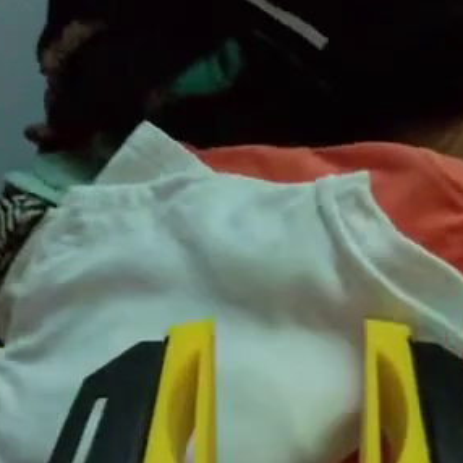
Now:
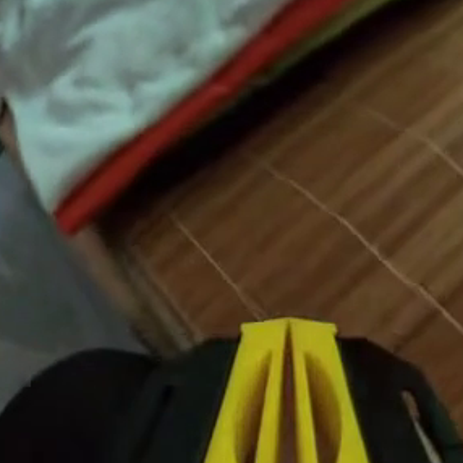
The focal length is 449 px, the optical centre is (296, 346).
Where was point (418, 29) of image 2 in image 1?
out of view
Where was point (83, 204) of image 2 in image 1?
out of view
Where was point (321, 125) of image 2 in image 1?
out of view
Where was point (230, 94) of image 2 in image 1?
out of view
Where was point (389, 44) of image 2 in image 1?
out of view
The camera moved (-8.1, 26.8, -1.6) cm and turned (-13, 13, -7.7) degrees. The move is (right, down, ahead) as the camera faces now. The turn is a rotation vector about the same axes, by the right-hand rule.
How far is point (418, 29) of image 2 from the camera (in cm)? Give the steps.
In image 1: out of view, so can't triangulate
Estimated depth ≈ 26.4 cm
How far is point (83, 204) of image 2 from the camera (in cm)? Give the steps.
In image 1: out of view, so can't triangulate
Estimated depth ≈ 25.3 cm
